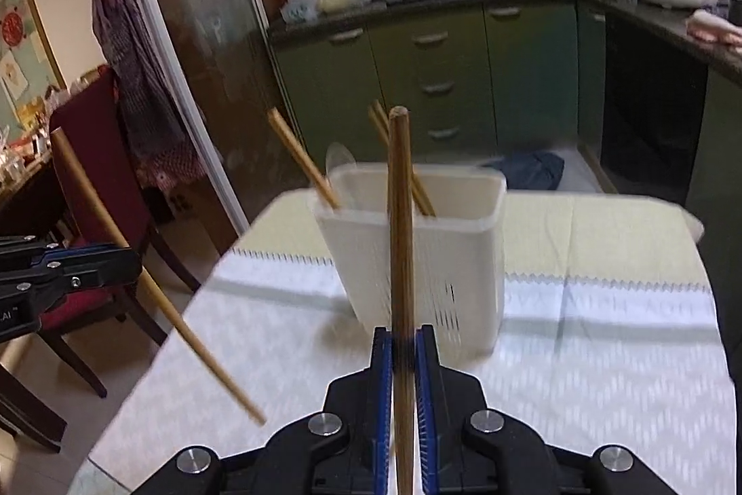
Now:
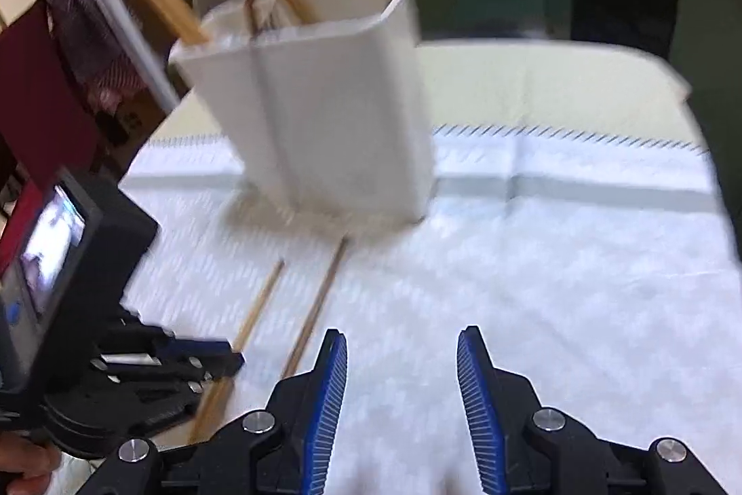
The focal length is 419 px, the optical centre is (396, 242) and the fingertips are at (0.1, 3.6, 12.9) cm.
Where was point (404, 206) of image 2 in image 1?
[480, 343]
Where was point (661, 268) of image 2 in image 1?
[671, 389]
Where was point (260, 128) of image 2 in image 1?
[369, 276]
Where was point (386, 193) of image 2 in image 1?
[469, 334]
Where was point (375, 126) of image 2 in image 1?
[470, 289]
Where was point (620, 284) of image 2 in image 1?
[639, 402]
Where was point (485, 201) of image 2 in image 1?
[540, 339]
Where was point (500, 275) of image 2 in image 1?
[551, 397]
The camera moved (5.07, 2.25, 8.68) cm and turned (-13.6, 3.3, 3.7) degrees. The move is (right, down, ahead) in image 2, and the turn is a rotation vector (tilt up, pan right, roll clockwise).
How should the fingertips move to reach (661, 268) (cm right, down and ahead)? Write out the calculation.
Match in image 1: (671, 389)
Lens distortion: too large to triangulate
Depth: about 24.1 cm
Right of the camera: about 17.9 cm
Down from the camera: about 1.8 cm
From the fingertips = (right, down, depth) - fingertips = (17.9, 1.8, 24.1) - (0.1, 3.6, 12.9) = (17.8, -1.8, 11.2) cm
Would the fingertips close on that exact spot? no
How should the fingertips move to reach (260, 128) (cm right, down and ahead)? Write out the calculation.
Match in image 1: (369, 276)
Lens distortion: too large to triangulate
Depth: about 24.4 cm
Right of the camera: about -8.5 cm
Down from the camera: about -7.1 cm
From the fingertips = (right, down, depth) - fingertips = (-8.5, -7.1, 24.4) - (0.1, 3.6, 12.9) = (-8.6, -10.7, 11.5) cm
Would the fingertips close on that exact spot? no
